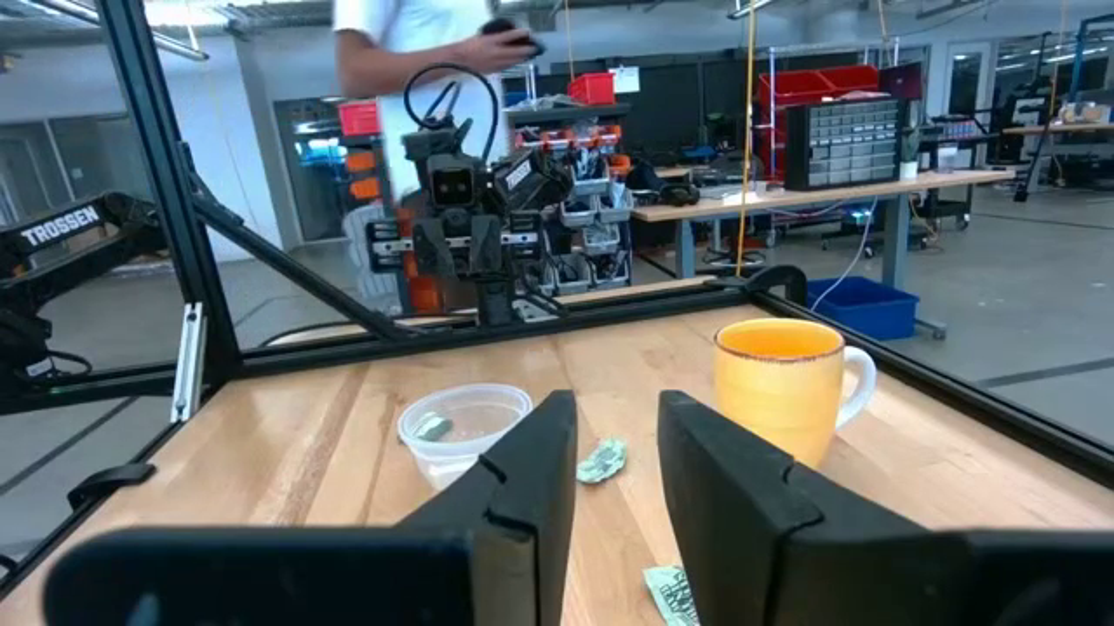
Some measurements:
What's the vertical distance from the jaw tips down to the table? 0.203 m
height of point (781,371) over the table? 0.096 m
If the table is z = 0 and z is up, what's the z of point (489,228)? 0.173 m
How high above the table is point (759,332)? 0.098 m
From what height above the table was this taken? 0.255 m
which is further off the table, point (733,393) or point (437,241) point (437,241)
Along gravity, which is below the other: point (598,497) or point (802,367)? point (598,497)
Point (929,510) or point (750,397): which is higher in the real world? point (750,397)
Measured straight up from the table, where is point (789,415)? 0.064 m
